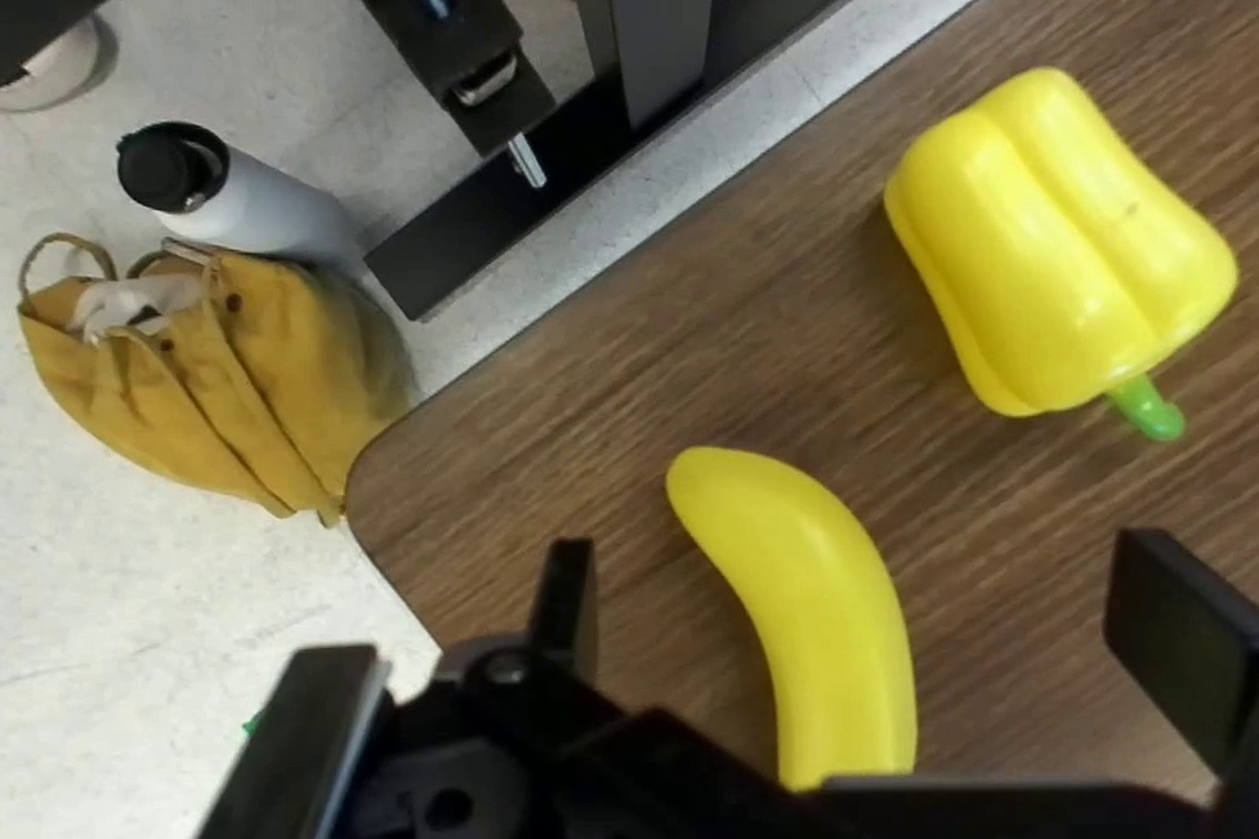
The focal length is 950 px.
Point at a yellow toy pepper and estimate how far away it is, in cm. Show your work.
Location: (1057, 246)
Edge pixels: (925, 132), (1150, 369)
Apparent size = sqrt((1150 - 925)^2 + (369 - 132)^2) = 327 px
Actual size ≈ 5.8 cm
Depth = focal length * actual size / apparent size = 950 * 5.8 / 327 = 16.9 cm
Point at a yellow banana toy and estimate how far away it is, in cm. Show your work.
Location: (831, 605)
Edge pixels: (754, 628), (889, 574)
Apparent size = sqrt((889 - 754)^2 + (628 - 574)^2) = 145 px
Actual size ≈ 3.0 cm
Depth = focal length * actual size / apparent size = 950 * 3.0 / 145 = 19.7 cm
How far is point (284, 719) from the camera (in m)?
0.102
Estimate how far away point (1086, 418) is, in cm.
21.1
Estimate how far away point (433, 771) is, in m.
0.111
